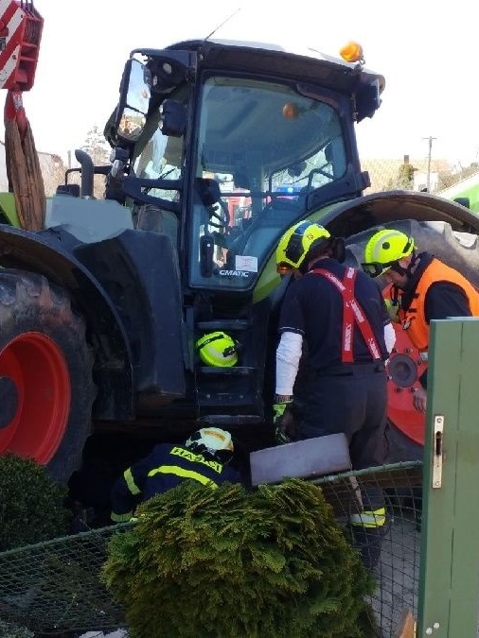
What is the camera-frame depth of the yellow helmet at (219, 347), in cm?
483.6
